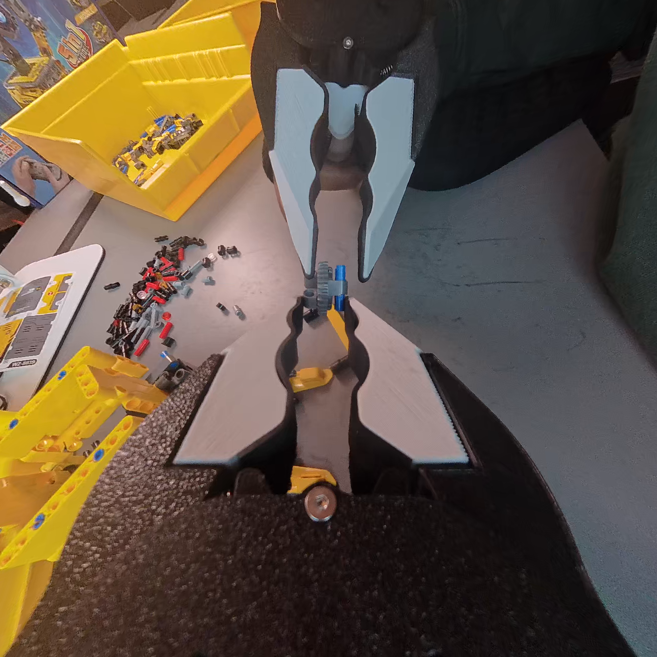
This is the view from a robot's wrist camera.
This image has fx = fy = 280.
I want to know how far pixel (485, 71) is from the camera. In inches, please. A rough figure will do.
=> 9 inches.
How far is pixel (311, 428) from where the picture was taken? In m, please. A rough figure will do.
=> 0.17 metres.
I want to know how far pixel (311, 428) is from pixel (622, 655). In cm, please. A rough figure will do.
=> 14 centimetres.
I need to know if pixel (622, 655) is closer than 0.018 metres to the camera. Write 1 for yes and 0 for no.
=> 0
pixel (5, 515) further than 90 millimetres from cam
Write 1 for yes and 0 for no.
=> 1
